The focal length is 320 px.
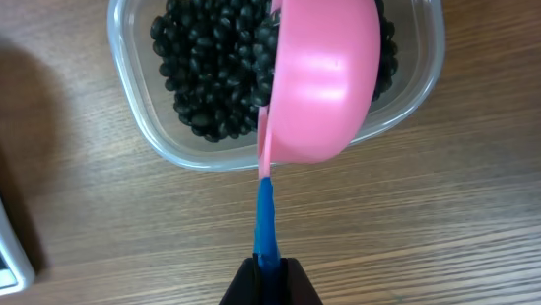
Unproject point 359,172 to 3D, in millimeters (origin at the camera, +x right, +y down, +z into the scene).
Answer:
(65, 15, 235)

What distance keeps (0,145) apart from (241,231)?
214 mm

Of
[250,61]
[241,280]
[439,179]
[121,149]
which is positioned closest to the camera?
[241,280]

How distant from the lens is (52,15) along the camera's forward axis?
9.56 inches

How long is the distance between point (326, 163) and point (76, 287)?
244mm

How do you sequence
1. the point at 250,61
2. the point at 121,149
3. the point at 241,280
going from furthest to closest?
the point at 121,149 → the point at 250,61 → the point at 241,280

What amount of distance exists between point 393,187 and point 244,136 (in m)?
0.116

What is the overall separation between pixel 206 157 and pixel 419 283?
19.2 centimetres

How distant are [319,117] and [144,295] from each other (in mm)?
250

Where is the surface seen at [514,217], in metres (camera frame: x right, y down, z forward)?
(0.177, 0.047, 0.227)

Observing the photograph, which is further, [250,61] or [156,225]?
[156,225]

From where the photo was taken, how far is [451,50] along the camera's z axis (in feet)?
0.704

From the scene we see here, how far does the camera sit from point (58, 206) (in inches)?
10.55

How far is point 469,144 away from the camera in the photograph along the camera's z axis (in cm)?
22.3

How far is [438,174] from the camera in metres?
0.228

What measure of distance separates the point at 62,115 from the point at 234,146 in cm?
15.4

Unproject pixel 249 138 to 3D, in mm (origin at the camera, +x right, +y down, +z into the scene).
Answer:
(-13, -9, 209)

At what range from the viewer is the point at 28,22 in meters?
0.246

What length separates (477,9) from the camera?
209mm

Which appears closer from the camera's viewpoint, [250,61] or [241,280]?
[241,280]

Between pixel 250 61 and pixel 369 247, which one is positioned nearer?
pixel 250 61

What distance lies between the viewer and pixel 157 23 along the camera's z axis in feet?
0.605

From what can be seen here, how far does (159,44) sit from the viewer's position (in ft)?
0.616
